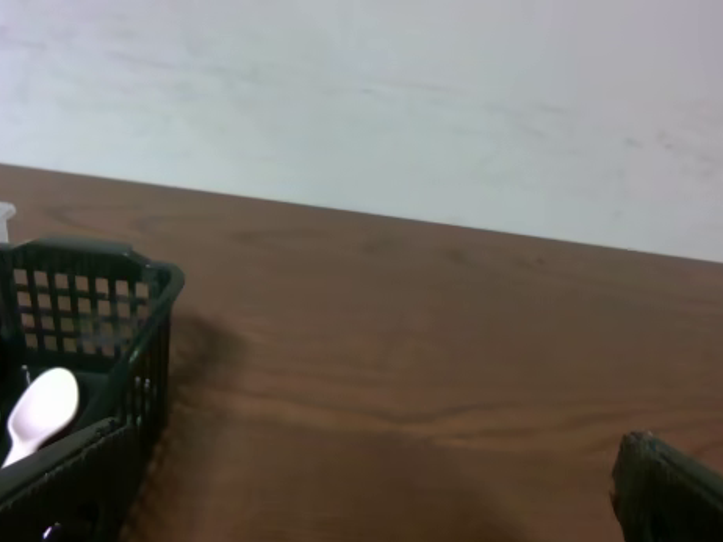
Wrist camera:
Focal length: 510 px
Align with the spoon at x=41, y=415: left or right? Left!
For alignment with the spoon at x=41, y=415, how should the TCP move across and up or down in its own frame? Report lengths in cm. Move 18.8 cm left and 11.7 cm down.
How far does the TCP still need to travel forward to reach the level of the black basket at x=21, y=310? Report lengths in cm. Looks like 19.8 cm.
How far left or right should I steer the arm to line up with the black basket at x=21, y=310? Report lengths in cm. Probably 21.6 cm left.
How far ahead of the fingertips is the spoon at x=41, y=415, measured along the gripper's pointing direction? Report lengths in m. 0.154 m ahead.
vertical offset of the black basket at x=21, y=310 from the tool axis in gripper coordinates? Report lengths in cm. Move the gripper 7.4 cm down.
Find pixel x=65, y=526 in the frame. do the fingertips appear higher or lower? The fingertips are higher in the frame.
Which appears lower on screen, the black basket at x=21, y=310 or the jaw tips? The jaw tips are lower in the image.
